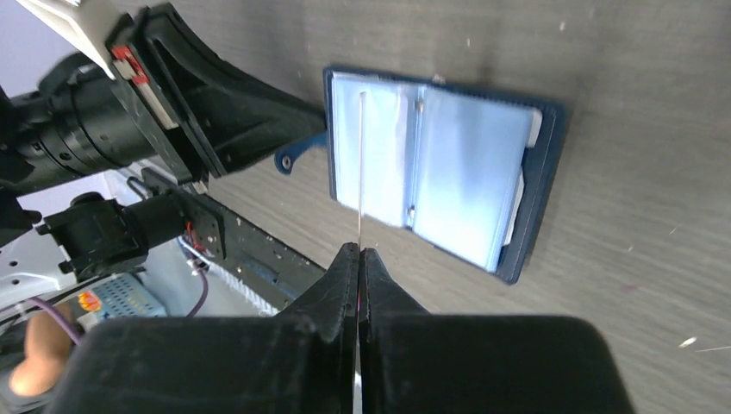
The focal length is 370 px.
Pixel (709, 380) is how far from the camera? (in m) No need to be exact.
Approximately 0.19 meters.
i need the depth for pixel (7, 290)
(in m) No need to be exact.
Approximately 0.36 meters.
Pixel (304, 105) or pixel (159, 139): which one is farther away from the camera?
Pixel (304, 105).
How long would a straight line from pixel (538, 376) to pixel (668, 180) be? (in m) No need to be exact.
Approximately 0.18 meters.
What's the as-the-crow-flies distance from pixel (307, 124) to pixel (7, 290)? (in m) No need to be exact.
Approximately 0.35 meters.
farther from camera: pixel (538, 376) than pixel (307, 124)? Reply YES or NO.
NO.
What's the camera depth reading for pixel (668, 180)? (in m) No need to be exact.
Approximately 0.16 meters.
